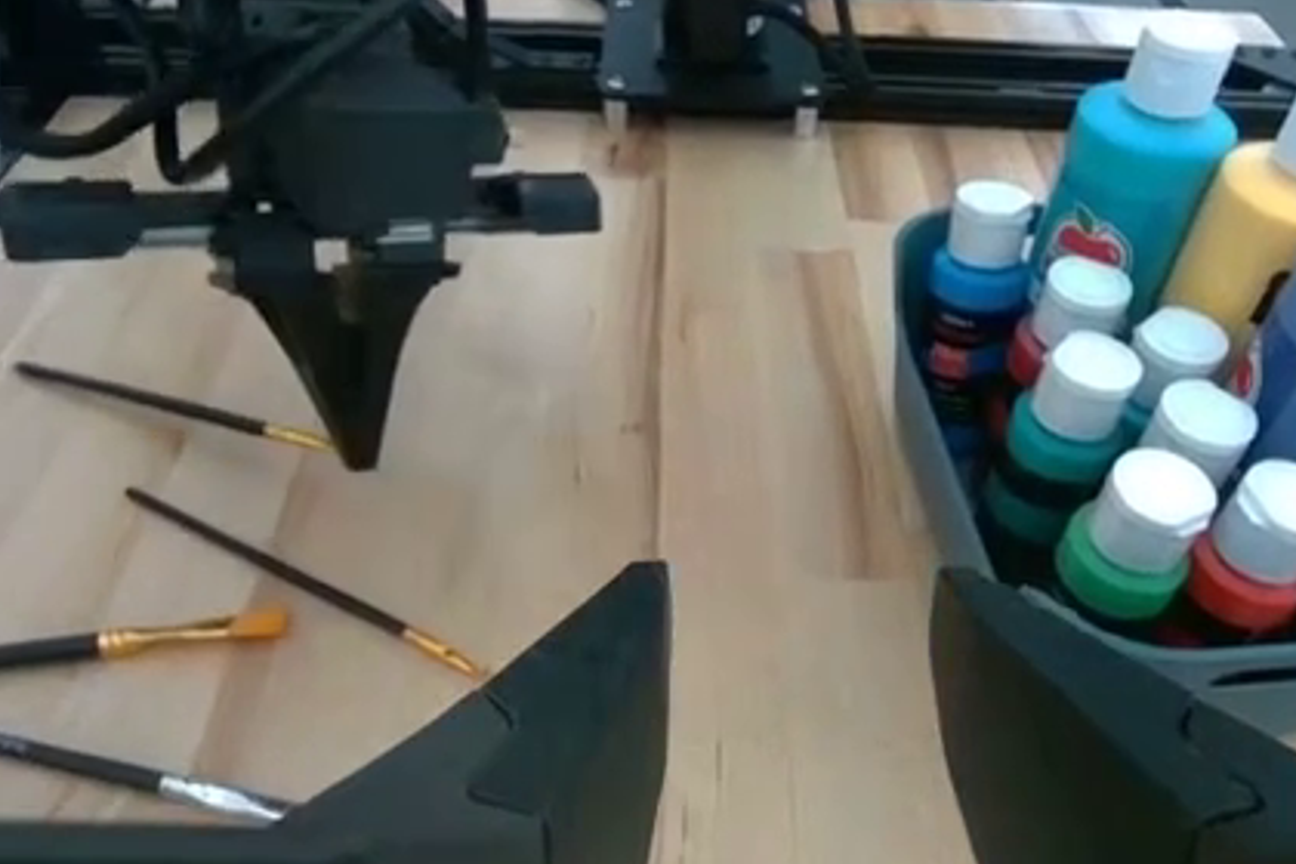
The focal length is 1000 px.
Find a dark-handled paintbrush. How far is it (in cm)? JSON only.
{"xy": [226, 800], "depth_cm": 29.2}
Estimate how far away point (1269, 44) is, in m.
0.669
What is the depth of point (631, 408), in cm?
41.2
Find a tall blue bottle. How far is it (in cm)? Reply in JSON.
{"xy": [1152, 137], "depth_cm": 30.3}
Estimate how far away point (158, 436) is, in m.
0.389
